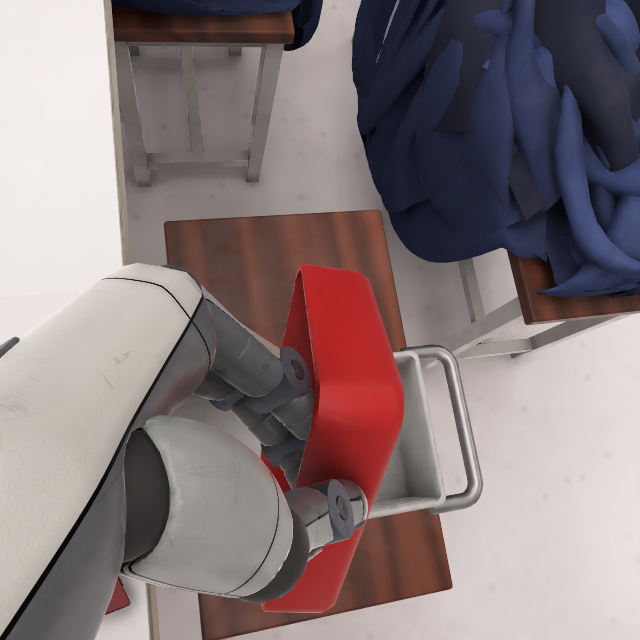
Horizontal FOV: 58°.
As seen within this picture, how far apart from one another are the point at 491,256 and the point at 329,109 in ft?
1.547

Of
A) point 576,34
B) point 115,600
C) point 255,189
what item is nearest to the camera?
point 115,600

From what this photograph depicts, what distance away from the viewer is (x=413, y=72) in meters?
0.818

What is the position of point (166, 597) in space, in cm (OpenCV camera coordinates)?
(-25.0, 45.1, 93.5)

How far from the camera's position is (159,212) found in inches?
43.62

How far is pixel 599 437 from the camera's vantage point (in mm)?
1161

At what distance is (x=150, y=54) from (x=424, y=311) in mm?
778

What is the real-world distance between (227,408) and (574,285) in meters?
0.615

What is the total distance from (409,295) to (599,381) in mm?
439

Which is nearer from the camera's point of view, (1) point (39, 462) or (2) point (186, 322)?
(1) point (39, 462)

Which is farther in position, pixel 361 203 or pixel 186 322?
pixel 361 203

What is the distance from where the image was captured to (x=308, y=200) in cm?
117.7

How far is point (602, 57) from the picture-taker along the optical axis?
2.192 ft

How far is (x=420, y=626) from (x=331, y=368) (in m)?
0.986

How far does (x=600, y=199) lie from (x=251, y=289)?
433mm

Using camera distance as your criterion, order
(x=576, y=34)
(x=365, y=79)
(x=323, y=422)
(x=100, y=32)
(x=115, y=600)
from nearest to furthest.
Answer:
1. (x=323, y=422)
2. (x=115, y=600)
3. (x=100, y=32)
4. (x=576, y=34)
5. (x=365, y=79)

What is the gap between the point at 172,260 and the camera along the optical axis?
61.2cm

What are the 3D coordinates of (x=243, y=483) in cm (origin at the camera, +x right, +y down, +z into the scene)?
(-1.4, 3.0, 10.5)

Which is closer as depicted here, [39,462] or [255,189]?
[39,462]

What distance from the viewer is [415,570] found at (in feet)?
1.886

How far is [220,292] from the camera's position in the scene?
24.11 inches

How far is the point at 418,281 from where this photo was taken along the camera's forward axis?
117.6 centimetres

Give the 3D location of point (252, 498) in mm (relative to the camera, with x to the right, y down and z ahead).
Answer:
(-12, 33, 106)
